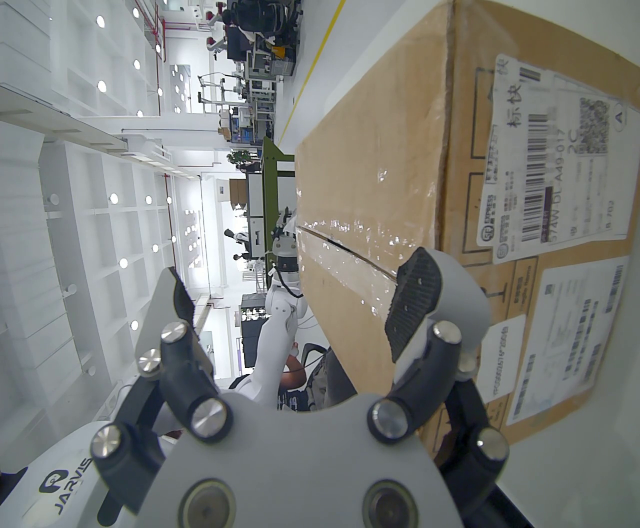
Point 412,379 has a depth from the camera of 7 cm.
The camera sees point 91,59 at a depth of 374 cm.
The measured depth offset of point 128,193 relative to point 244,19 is 224 cm.
